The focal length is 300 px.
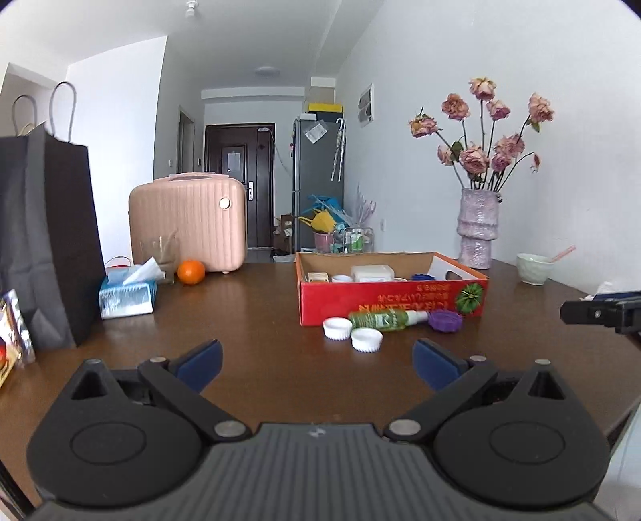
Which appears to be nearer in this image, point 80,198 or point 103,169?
point 80,198

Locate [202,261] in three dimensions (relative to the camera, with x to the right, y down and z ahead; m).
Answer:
(-0.276, -0.014, 0.678)

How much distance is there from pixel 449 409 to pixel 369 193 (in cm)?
246.4

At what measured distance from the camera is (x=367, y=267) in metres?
0.628

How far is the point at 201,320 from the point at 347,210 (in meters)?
2.767

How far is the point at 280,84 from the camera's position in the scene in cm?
387.2

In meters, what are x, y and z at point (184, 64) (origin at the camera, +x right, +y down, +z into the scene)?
(-1.633, -2.483, 2.756)

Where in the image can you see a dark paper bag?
(48,240)

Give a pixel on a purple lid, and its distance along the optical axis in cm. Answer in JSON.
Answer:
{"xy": [445, 320], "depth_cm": 40.8}

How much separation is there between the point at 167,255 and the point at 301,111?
4583mm

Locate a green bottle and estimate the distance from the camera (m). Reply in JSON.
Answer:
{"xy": [386, 319], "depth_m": 0.410}

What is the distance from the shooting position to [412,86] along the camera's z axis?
148.1cm

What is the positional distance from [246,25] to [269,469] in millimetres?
3222

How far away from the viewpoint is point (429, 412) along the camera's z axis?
65mm

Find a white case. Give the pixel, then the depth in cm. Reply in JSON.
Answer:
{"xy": [371, 273], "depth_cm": 60.2}

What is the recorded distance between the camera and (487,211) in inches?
29.34

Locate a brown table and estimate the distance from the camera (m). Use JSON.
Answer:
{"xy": [248, 320], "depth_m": 0.452}

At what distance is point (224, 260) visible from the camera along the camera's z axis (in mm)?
690

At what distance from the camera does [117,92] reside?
6.881ft

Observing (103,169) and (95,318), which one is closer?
(95,318)

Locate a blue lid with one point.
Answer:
(421, 277)

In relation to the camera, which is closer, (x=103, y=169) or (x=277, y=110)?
(x=103, y=169)

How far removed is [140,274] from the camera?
44.8 centimetres
